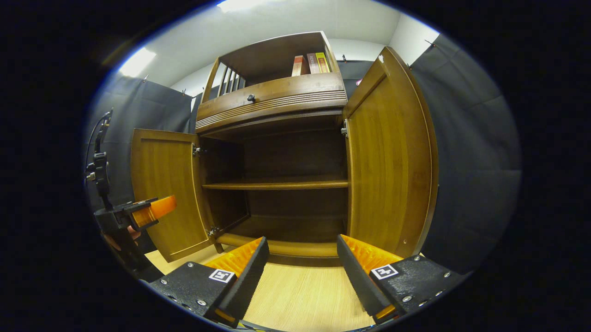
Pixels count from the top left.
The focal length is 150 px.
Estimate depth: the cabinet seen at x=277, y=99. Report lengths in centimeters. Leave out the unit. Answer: 41.3
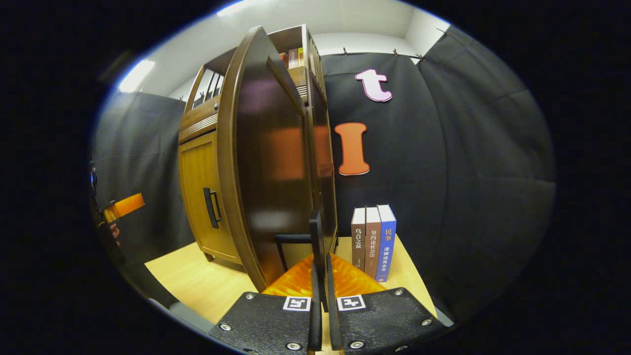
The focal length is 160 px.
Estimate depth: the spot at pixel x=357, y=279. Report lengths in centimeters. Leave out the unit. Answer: 8.6
